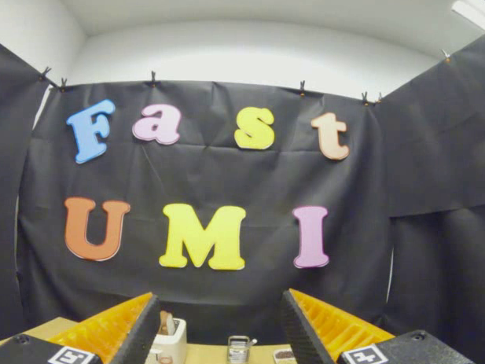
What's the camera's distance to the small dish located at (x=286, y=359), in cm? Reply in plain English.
The small dish located at (x=286, y=359) lies at roughly 66.7 cm from the camera.
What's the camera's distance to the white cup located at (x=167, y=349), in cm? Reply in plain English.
The white cup located at (x=167, y=349) lies at roughly 52.6 cm from the camera.
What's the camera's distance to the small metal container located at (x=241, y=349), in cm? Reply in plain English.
The small metal container located at (x=241, y=349) lies at roughly 64.6 cm from the camera.
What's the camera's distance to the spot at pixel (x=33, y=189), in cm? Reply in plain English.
The spot at pixel (x=33, y=189) lies at roughly 96.9 cm from the camera.
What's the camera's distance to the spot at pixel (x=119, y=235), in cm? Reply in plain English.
The spot at pixel (x=119, y=235) lies at roughly 96.1 cm from the camera.
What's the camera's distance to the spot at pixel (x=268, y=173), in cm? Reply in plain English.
The spot at pixel (x=268, y=173) lies at roughly 113.5 cm from the camera.
